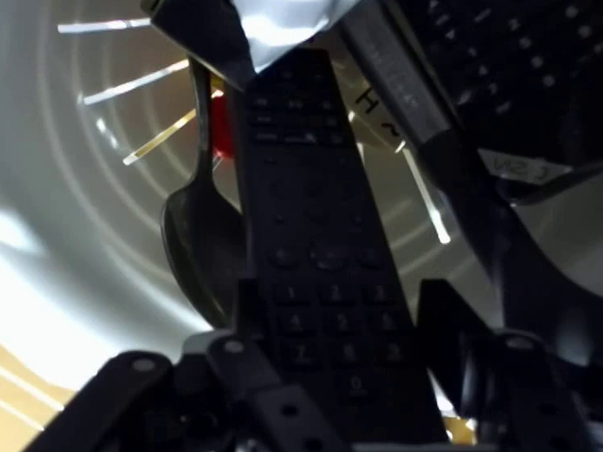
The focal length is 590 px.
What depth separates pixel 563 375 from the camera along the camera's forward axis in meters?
0.13

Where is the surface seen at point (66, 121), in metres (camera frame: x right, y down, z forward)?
(-0.093, -0.042, 0.228)

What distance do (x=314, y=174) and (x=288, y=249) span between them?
0.03 metres

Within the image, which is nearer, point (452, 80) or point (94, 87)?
point (452, 80)

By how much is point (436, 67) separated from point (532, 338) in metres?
0.10

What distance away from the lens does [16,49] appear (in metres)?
0.20

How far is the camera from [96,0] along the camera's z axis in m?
0.24

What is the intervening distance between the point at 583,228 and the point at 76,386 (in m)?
0.32

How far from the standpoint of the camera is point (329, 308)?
0.506 ft

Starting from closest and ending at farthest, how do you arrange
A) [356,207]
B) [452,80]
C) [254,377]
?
[254,377] → [356,207] → [452,80]

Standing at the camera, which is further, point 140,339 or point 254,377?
point 140,339

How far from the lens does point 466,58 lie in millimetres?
198

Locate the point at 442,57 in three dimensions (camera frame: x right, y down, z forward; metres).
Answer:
(0.045, -0.054, 0.200)

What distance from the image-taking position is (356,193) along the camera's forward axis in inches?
7.15

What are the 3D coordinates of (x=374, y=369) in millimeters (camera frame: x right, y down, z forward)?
(17, 35, 145)

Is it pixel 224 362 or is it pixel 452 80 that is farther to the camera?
pixel 452 80

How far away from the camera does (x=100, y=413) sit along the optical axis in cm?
9.8

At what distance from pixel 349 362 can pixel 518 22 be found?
0.396ft

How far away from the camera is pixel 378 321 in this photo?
0.15 metres

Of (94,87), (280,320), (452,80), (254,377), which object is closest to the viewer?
(254,377)

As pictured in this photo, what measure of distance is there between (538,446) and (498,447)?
0.43 inches

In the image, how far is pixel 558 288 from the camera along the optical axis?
0.17 metres
